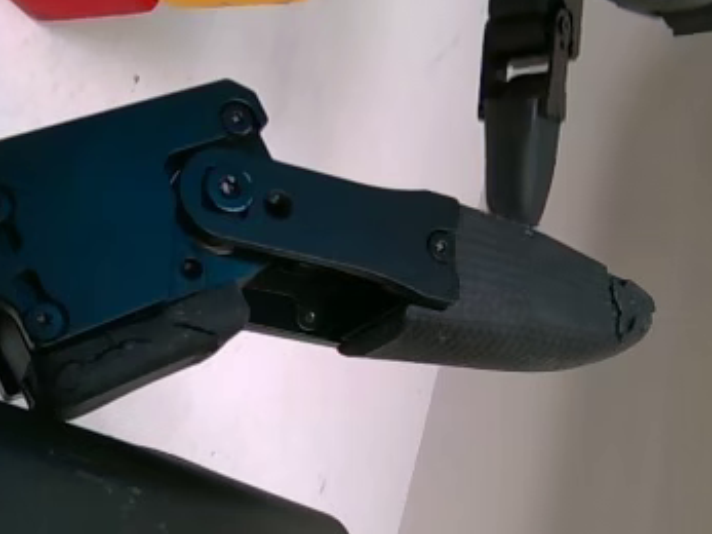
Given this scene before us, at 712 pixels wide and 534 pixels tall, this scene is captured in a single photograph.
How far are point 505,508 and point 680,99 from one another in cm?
57.5

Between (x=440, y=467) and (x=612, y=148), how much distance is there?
1.542 ft

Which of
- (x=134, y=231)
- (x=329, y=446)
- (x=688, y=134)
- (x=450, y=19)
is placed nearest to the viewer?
(x=134, y=231)

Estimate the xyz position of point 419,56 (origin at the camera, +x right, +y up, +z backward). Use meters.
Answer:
(0.047, 0.158, -0.627)

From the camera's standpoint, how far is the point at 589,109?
3.643 ft

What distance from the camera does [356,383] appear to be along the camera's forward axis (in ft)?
1.900

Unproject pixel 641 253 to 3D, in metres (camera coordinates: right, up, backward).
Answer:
(0.341, 0.014, -1.006)

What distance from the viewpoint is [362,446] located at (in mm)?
605

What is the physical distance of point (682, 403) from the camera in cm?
91.0

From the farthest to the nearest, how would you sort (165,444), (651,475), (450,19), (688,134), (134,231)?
(688,134)
(651,475)
(450,19)
(165,444)
(134,231)

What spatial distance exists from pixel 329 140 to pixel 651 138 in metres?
0.712

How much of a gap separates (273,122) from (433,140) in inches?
11.49

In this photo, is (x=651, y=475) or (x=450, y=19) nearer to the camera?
(x=450, y=19)

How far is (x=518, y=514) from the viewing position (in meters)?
0.888

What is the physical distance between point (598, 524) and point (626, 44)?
0.644 m

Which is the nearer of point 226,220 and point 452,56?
point 226,220

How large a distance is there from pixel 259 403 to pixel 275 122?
0.494ft

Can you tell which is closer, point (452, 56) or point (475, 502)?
point (452, 56)

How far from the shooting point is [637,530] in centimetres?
85.5

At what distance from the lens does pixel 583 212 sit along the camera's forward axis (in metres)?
1.048

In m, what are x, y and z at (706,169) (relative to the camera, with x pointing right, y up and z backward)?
(0.428, 0.118, -1.038)

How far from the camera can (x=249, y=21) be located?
15.16 inches

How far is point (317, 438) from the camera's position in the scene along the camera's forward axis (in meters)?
0.522
